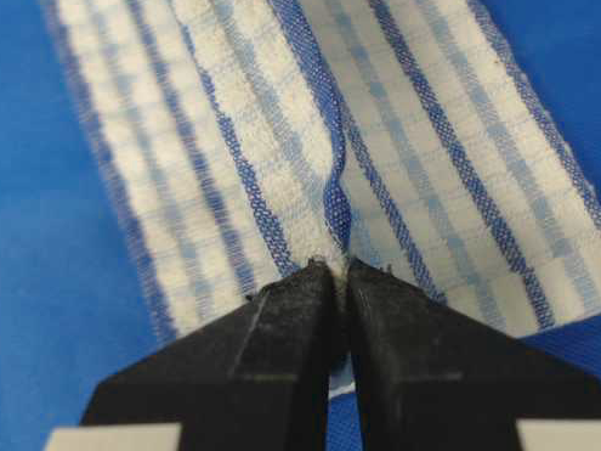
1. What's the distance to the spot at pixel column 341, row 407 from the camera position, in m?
Approximately 0.211 m.
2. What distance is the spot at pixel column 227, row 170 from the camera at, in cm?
Looks like 23.4 cm.
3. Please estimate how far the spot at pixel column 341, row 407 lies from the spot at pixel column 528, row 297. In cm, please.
5.9 cm
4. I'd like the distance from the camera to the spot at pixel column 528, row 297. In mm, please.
Its depth is about 211 mm.
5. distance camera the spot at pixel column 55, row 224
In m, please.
I'd say 0.244 m.
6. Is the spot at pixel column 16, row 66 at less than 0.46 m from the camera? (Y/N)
Y
